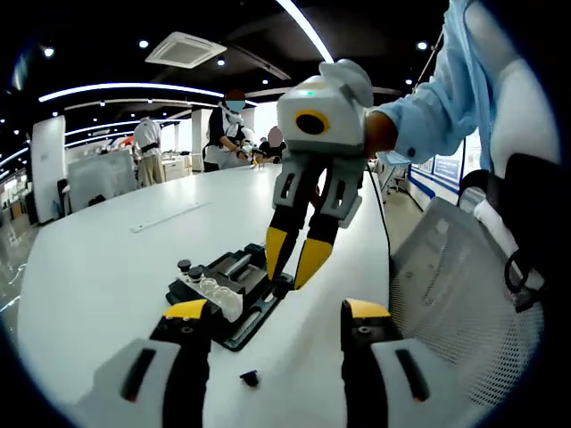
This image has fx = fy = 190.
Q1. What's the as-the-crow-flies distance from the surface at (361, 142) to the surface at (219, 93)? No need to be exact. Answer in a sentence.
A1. It's about 211 in.

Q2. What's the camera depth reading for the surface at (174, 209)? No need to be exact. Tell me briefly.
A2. Somewhere near 23 in.

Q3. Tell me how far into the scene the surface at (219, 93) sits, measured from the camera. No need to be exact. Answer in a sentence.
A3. It's 158 in away.

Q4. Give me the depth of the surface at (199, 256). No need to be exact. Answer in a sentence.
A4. It's 13 in away.

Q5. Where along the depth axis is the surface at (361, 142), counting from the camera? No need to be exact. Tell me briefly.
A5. Estimated at 5 in.

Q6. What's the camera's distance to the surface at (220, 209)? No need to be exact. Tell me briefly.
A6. 23 in from the camera.

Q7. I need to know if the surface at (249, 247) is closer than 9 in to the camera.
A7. no

